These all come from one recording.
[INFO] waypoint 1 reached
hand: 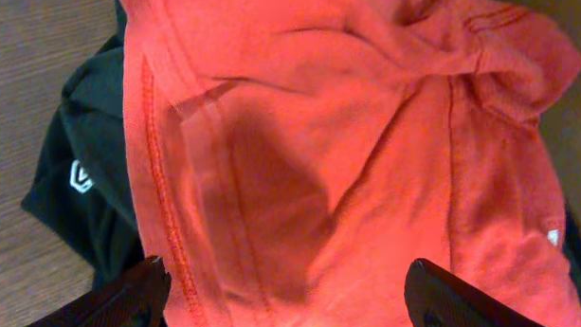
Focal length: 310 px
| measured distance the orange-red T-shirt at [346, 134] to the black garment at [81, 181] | 0.119 meters |
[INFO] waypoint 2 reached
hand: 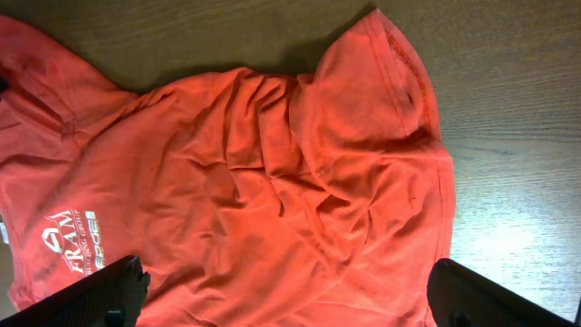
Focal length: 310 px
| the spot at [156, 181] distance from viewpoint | 0.356 meters |
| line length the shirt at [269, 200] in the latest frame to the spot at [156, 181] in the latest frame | 0.139 meters |
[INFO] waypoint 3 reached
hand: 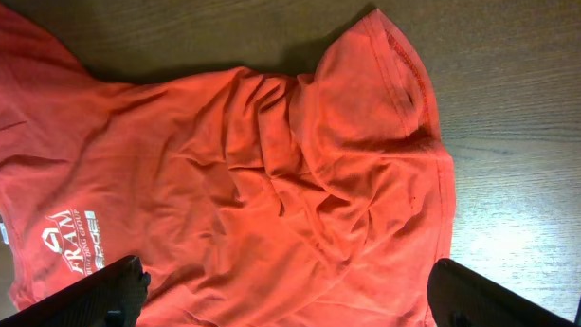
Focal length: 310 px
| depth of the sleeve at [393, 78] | 0.274 meters |
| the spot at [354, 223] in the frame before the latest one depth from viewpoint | 0.310 meters |
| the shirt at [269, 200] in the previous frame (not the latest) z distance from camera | 0.322 meters |
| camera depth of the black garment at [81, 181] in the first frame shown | 0.131 meters |
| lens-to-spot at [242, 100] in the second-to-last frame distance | 0.299 meters |
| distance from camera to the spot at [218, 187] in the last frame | 0.335 meters |
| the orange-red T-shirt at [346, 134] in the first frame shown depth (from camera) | 0.141 meters |
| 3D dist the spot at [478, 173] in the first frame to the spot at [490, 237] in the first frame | 0.032 meters |
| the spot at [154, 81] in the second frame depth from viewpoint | 0.325 meters |
